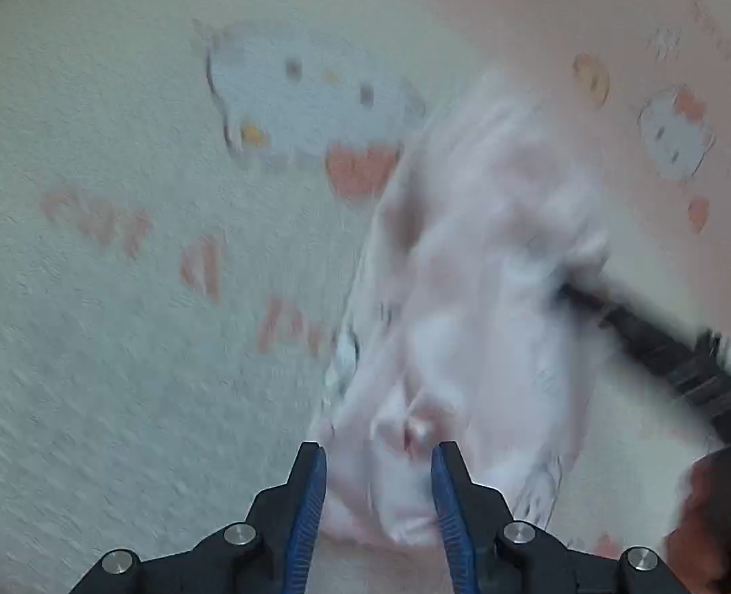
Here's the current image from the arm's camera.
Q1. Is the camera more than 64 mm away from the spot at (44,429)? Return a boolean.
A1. true

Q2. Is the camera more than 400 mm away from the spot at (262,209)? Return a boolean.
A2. false

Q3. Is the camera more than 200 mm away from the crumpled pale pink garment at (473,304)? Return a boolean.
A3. false

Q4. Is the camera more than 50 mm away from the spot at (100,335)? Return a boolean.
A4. true

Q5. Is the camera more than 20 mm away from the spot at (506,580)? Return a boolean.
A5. true

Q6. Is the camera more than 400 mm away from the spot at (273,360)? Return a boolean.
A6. false

